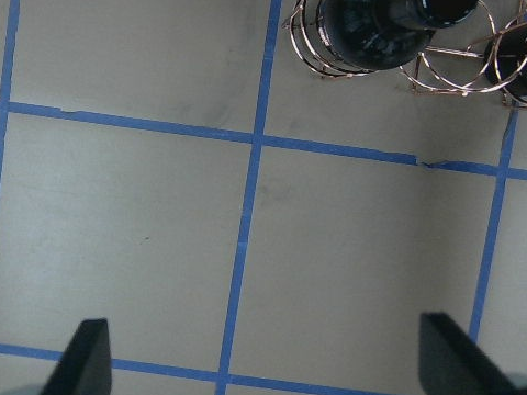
Question: Is the bottle at (382, 10) to the gripper's left or to its right?
Answer: right

Question: So how far away from us is the bottle at (382, 10) in this picture? (Unit: m) Just the number.
Answer: 0.288

